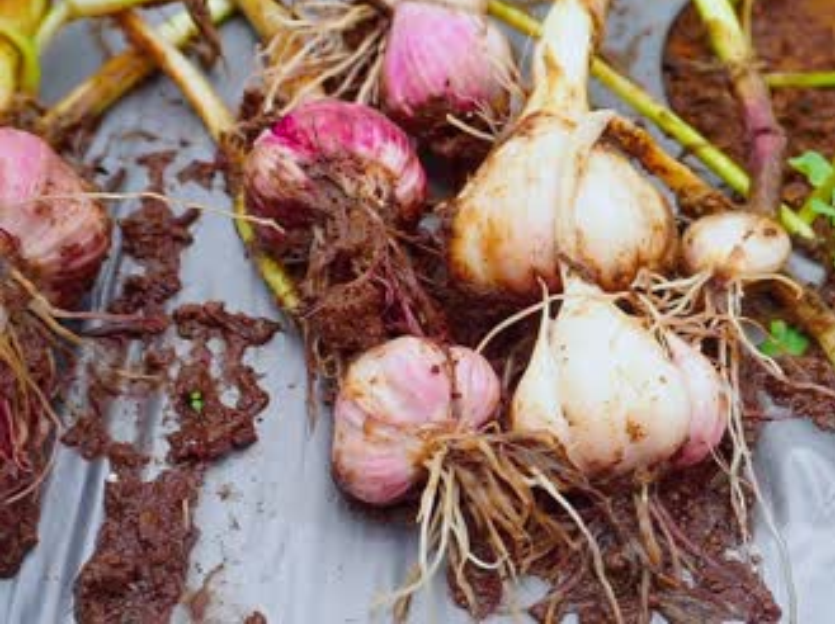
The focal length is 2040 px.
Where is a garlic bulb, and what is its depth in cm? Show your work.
Position in the image: (546, 209)
Edges: (453, 221), (666, 201)
Size in the image = sqrt((666 - 453)^2 + (221 - 201)^2) = 214 px
Physical size ≈ 5.1 cm
Depth = focal length * physical size / size in the image = 2040 * 5.1 / 214 = 48.6 cm
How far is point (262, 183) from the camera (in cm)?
50.0
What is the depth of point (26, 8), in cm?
54.3
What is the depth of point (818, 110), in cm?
59.5
